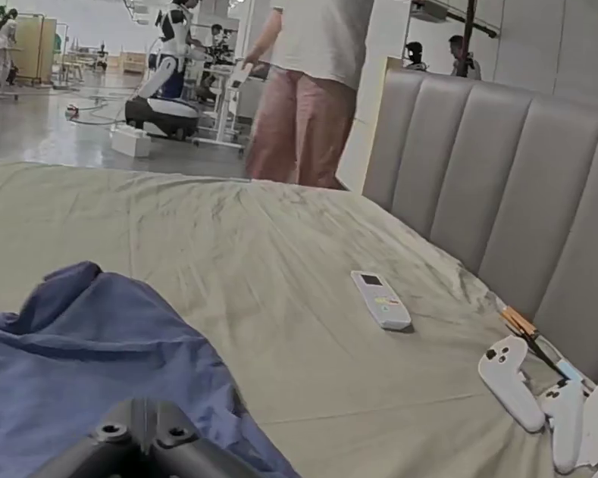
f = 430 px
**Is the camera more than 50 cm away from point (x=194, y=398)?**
Nope

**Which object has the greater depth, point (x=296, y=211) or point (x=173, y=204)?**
Point (x=296, y=211)

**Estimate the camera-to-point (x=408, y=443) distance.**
37.3 cm

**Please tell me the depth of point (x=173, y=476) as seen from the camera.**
7.6 cm

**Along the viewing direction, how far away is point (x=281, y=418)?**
36.2 cm

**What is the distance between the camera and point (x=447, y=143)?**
87.3 cm

